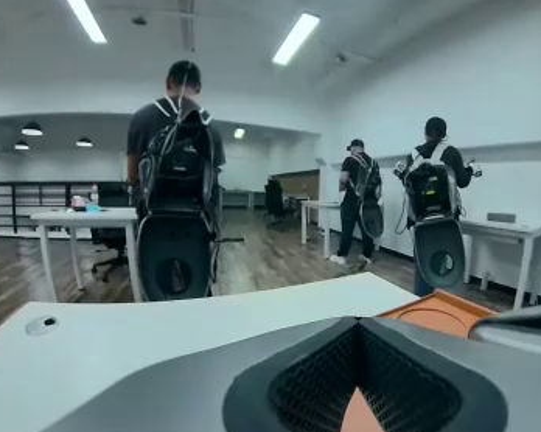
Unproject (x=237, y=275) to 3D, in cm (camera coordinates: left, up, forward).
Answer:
(37.9, -65.1, 266.3)

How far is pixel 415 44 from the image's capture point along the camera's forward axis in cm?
225.1

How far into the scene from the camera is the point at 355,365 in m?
0.09

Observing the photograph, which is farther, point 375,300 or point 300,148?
point 300,148

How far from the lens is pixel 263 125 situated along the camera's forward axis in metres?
4.49

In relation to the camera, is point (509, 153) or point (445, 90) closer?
point (509, 153)

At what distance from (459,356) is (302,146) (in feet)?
18.61

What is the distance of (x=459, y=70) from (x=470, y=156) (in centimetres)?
102.2

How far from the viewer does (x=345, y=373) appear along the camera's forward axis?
0.09m

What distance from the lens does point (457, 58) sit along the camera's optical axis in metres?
1.70

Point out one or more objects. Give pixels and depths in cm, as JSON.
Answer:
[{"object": "tray", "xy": [439, 311], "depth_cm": 23.5}]

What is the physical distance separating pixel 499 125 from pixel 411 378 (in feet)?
8.53

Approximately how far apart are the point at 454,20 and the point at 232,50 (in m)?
3.60

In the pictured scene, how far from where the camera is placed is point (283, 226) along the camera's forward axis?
5.27 metres

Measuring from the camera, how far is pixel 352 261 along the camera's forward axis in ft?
9.60

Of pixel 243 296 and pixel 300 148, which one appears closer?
pixel 243 296

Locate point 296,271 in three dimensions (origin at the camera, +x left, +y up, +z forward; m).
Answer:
(-0.280, -0.647, 2.748)

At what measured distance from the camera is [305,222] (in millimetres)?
3931
